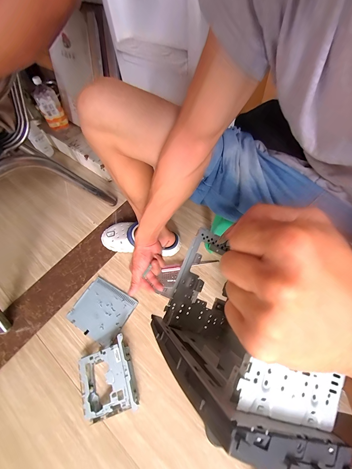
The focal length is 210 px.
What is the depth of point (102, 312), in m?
0.65
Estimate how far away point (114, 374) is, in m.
0.51
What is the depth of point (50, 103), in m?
0.85
